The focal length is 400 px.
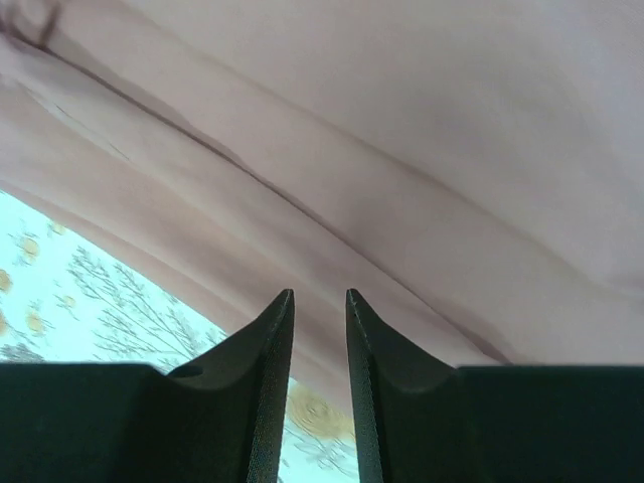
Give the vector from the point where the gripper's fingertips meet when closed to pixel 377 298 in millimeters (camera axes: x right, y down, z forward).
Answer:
(30, 8, 57)

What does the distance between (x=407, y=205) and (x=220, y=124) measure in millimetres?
101

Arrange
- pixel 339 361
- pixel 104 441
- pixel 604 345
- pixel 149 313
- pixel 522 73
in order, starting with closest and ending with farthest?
1. pixel 104 441
2. pixel 522 73
3. pixel 604 345
4. pixel 339 361
5. pixel 149 313

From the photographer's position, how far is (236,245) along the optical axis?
21.7 cm

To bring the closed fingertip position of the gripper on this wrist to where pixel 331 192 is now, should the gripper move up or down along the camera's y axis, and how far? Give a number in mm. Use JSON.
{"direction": "up", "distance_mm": 45}

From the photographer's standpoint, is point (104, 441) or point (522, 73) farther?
point (522, 73)

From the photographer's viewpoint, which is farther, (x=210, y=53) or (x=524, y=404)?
(x=210, y=53)

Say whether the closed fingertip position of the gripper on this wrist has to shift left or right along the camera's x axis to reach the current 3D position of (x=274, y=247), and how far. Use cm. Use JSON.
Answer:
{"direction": "left", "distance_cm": 2.4}

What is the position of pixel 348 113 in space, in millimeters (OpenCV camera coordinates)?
(12, -61, 181)

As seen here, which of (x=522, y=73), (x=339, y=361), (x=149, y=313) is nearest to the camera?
(x=522, y=73)

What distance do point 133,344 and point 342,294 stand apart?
0.492 ft

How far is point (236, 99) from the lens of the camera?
0.19 metres

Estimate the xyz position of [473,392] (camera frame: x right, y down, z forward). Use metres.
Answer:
(0.013, 0.012, 0.033)

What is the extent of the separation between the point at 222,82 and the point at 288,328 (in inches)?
5.17

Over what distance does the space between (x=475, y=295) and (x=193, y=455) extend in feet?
0.56

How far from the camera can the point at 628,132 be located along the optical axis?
0.515 feet

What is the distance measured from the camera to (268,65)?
184 mm

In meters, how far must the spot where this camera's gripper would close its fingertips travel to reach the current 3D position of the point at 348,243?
0.06

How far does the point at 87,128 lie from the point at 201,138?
71 mm

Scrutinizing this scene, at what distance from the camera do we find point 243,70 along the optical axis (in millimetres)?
187

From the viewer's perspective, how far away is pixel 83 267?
25.0 centimetres

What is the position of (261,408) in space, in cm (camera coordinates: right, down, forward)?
(-1.2, 3.1, 7.5)

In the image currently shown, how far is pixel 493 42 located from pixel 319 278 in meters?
0.13

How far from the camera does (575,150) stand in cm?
16.3

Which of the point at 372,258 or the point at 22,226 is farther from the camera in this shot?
the point at 22,226

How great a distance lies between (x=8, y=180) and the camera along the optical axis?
0.24 metres

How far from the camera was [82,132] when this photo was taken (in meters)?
0.22
